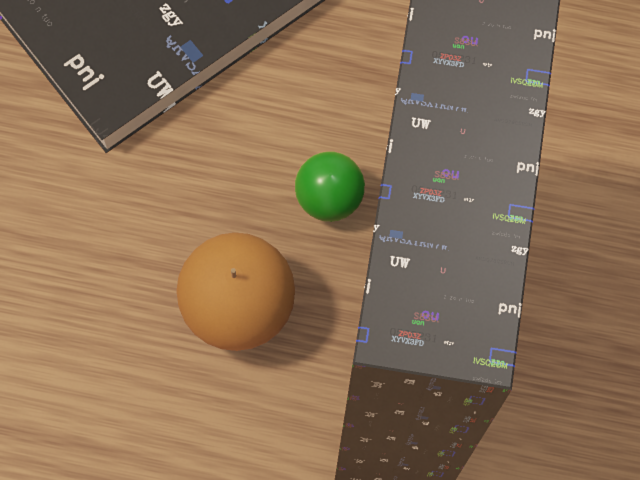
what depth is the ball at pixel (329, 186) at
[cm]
85.0 centimetres

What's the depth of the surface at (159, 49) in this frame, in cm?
89.3 centimetres

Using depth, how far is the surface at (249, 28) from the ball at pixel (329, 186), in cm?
11.5 centimetres

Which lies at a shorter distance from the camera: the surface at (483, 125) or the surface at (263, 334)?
The surface at (483, 125)

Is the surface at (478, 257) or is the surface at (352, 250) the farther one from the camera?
The surface at (352, 250)

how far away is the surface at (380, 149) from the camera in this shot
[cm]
89.9 centimetres

